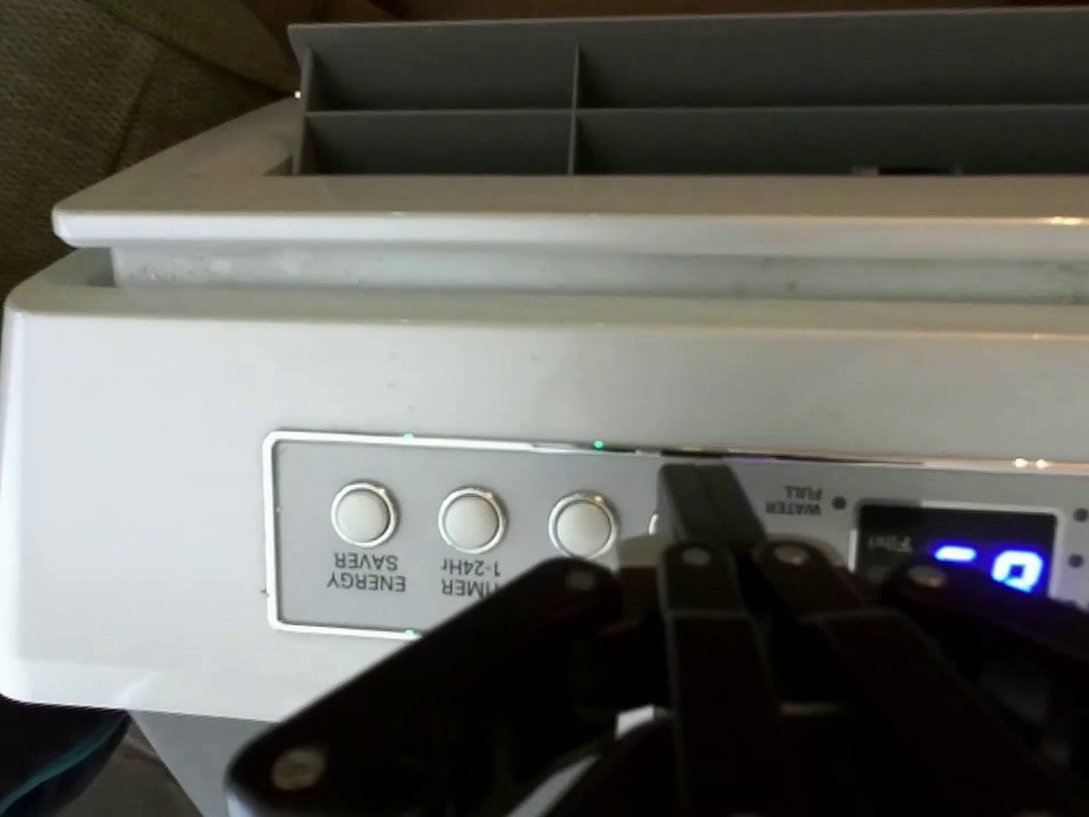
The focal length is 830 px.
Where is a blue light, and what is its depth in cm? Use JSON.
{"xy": [1013, 563], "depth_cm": 17.8}
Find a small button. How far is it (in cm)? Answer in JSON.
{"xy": [584, 520], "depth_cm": 18.7}
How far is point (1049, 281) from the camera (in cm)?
18.5
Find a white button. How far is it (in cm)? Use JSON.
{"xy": [473, 518], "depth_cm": 19.1}
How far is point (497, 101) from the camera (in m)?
0.249
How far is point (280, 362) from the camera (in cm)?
19.3
